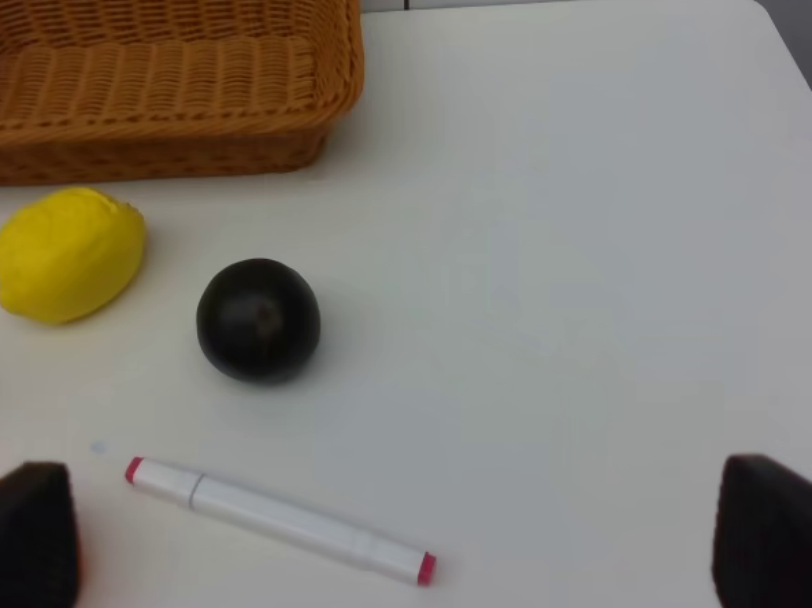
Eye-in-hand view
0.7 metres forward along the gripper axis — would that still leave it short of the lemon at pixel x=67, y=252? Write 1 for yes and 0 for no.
0
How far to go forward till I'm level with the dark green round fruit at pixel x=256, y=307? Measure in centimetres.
27.1 centimetres ahead.
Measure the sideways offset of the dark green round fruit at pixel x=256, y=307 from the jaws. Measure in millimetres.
Should be 61 millimetres to the left.
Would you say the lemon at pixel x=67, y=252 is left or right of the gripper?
I'm going with left.
